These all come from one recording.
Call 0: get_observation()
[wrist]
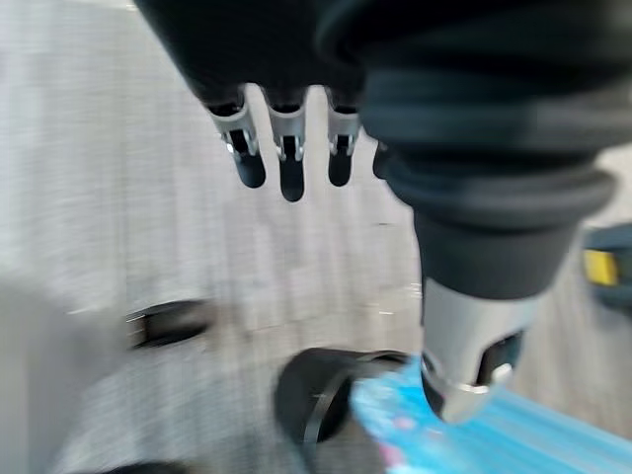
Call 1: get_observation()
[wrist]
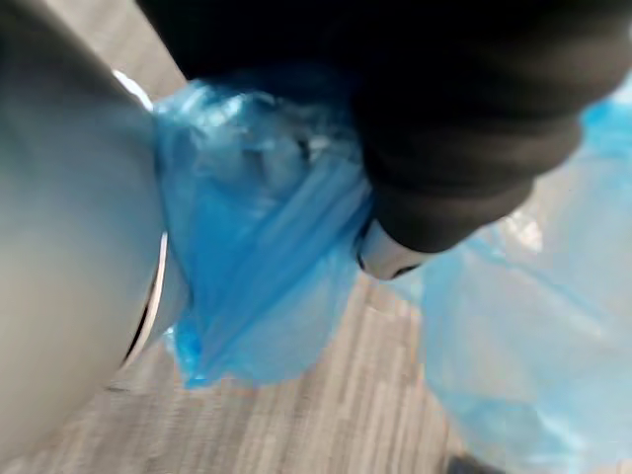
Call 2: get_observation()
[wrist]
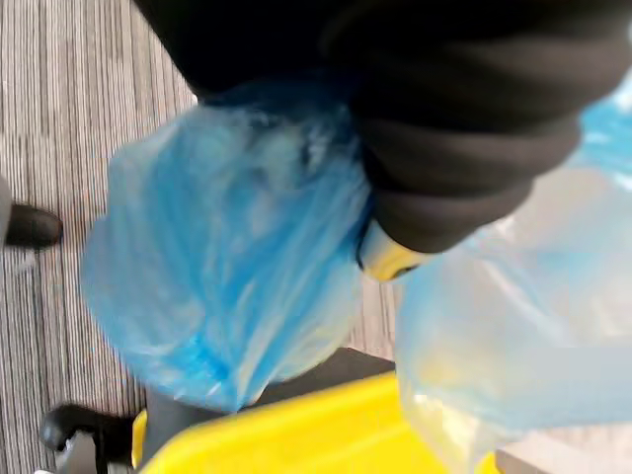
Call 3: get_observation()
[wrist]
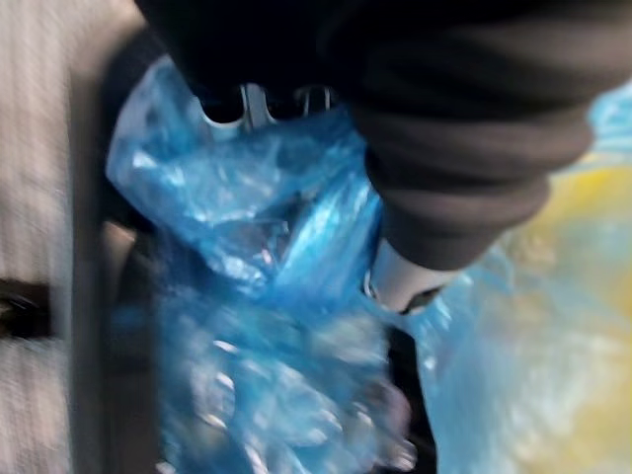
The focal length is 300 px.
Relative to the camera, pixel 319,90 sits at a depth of 11 cm.
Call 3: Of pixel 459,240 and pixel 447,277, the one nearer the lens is pixel 459,240.
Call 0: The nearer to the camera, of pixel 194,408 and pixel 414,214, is pixel 414,214.
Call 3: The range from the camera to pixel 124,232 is 16 cm.
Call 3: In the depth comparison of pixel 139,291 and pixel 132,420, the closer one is pixel 132,420.
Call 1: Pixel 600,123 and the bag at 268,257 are 21 cm apart.
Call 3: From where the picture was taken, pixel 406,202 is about 6 cm away.
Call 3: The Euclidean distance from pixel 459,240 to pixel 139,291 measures 18 cm.
